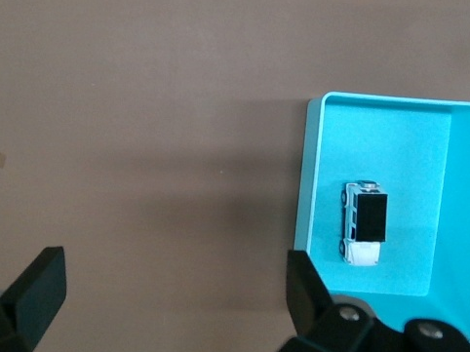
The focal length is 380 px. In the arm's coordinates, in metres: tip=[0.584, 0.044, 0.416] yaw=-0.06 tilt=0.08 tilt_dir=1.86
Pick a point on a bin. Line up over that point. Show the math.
Bin: pixel (309, 180)
Spot straight below the gripper: (201, 149)
Error right in the picture: about 0.149 m
Error up in the picture: about -0.038 m
Picture right, in the arm's axes = (cos(yaw), sin(yaw)) = (cos(-0.06), sin(-0.06)) = (0.998, -0.060)
Picture up, in the arm's axes = (-sin(yaw), cos(yaw)) = (0.060, 0.998)
Move = error right * picture right + error up * picture up = 0.149 * (0.998, -0.060) + (-0.038) * (0.060, 0.998) = (0.146, -0.047) m
Target = tip + move = (0.584, 0.044) + (0.146, -0.047) = (0.730, -0.003) m
Distance to move = sqrt(0.146^2 + (-0.047)^2) = 0.153 m
Already lined up (within 0.02 m)? 0.153 >= 0.02, so no
